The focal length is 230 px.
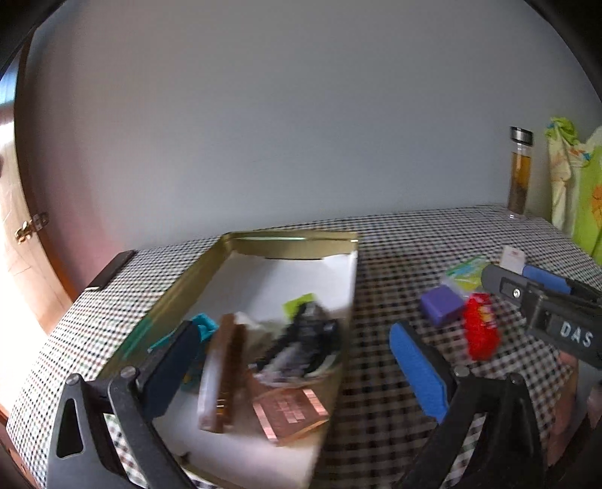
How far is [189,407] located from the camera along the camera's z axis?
0.154 metres

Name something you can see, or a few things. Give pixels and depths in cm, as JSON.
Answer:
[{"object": "shallow gold tin tray", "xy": [294, 241], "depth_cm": 32.1}]

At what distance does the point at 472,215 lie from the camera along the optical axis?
1.290 ft

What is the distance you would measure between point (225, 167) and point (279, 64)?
0.775 ft

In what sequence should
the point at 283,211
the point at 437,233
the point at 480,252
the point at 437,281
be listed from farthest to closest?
the point at 283,211
the point at 437,233
the point at 480,252
the point at 437,281

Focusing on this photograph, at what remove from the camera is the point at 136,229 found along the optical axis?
1.673 ft

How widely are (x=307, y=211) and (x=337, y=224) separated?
0.075m

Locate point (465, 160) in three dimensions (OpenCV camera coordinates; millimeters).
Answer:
(388, -217, 383)

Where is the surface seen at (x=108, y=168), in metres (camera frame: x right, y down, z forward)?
(-0.487, -0.229, 0.424)

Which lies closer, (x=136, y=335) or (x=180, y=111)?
(x=136, y=335)

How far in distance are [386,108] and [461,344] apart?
0.413m

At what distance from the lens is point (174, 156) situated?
0.419 metres

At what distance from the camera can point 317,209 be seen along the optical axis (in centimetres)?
47.1

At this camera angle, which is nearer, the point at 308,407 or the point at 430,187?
the point at 308,407

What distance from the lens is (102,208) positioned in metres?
0.480

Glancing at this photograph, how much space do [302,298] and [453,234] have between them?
31.3cm

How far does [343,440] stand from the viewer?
0.126 meters

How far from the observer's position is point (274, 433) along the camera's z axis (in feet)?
0.383
